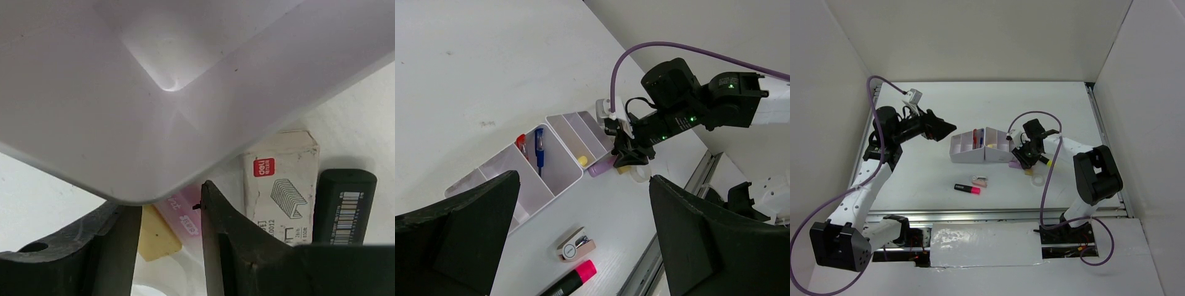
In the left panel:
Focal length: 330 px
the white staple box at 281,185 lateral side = right
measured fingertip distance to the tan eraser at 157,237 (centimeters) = 3.2
